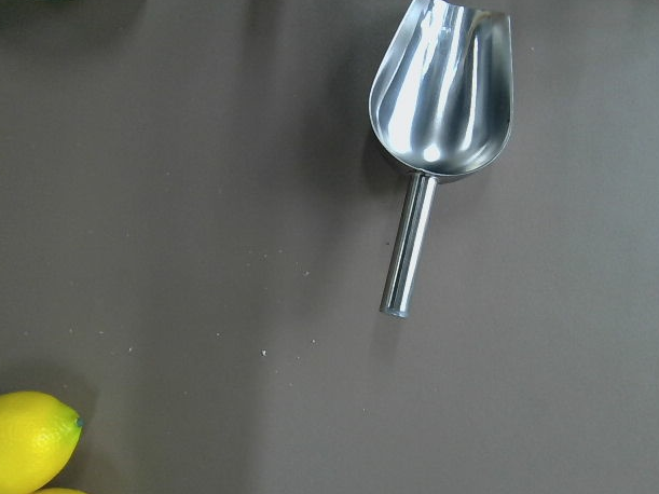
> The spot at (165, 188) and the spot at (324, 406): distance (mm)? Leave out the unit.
198
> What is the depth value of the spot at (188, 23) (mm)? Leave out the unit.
374
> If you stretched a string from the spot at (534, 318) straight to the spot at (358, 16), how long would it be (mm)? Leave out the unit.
262
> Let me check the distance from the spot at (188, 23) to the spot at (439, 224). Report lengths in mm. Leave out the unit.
242
